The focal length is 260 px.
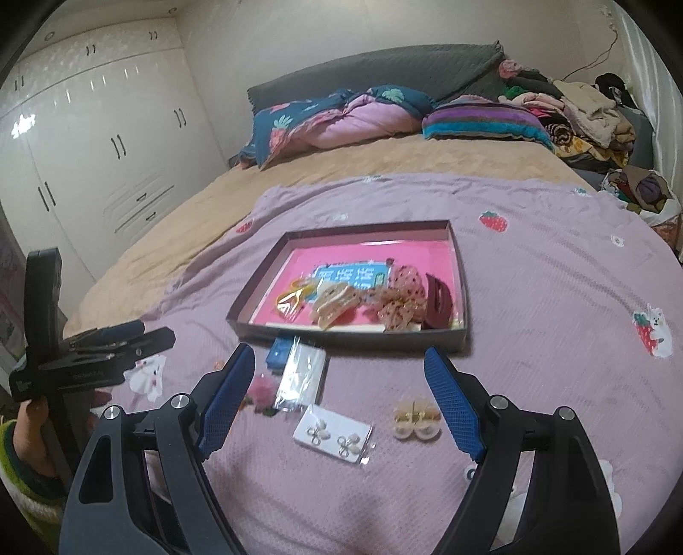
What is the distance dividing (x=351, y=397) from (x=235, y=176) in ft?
5.013

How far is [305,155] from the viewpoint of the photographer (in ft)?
4.208

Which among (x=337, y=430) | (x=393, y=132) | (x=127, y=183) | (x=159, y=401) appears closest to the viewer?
(x=337, y=430)

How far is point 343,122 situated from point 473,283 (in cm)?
115.9

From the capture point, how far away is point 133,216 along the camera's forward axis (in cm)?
167.6

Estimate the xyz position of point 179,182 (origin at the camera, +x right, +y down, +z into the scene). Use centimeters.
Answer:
(-155.9, -96.4, 208.5)

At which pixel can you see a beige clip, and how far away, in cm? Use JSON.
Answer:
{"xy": [416, 420], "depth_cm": 19.7}

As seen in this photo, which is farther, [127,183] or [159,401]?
[127,183]

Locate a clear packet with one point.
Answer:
(301, 371)

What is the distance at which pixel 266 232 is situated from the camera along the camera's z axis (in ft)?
1.916

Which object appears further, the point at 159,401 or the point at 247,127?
the point at 247,127

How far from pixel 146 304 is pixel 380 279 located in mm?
552

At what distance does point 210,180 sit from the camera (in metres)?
2.438

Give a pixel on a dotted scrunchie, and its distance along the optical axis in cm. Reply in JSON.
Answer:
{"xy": [399, 299], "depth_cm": 31.0}

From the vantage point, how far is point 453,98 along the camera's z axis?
1422 millimetres

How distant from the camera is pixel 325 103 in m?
1.146

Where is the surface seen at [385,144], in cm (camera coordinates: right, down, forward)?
(21.0, -62.3, 107.1)

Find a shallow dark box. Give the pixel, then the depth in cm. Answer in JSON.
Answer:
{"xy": [341, 335], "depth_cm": 27.7}

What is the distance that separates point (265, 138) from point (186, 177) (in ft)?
4.850

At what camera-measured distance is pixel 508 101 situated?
1.188 m

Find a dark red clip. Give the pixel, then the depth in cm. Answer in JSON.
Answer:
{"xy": [439, 301], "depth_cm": 29.7}

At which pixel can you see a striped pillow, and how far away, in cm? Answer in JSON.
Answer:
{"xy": [482, 117], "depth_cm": 84.6}

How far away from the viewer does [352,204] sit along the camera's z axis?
0.585m
